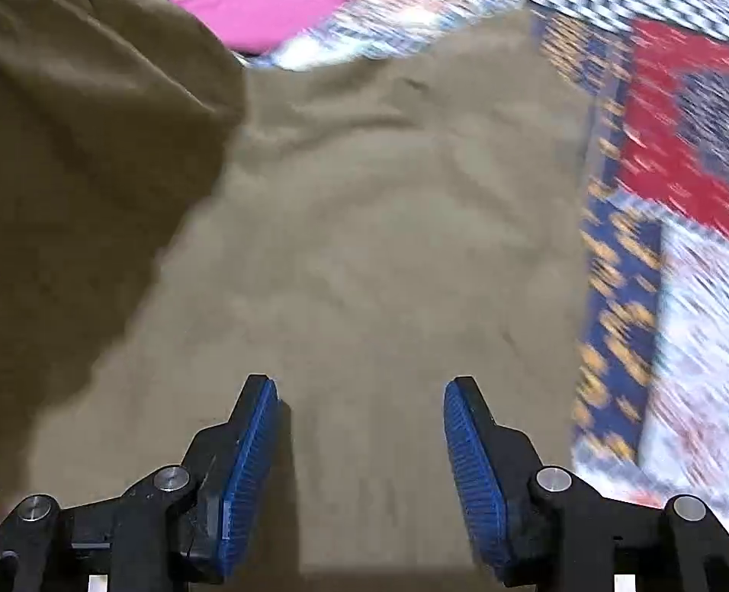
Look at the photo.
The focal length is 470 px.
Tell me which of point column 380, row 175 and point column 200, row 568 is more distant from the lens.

point column 380, row 175

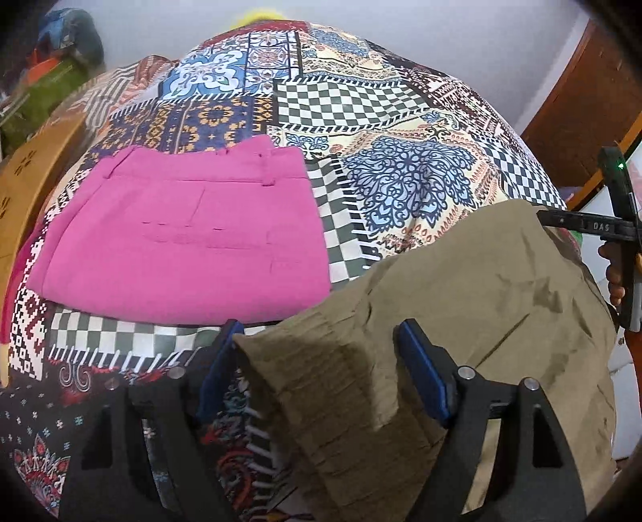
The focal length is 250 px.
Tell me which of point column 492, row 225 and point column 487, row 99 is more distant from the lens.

point column 487, row 99

